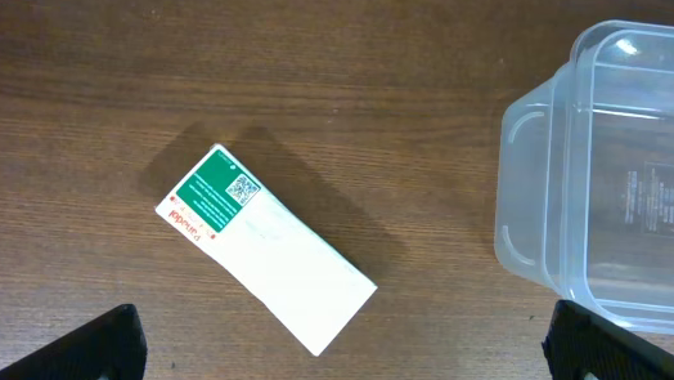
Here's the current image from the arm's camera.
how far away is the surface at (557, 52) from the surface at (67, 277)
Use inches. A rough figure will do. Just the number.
14
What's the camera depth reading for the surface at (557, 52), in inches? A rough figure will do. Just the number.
11
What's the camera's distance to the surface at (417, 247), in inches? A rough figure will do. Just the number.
10
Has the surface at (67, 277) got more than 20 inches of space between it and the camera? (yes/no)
no
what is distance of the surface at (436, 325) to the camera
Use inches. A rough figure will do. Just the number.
10
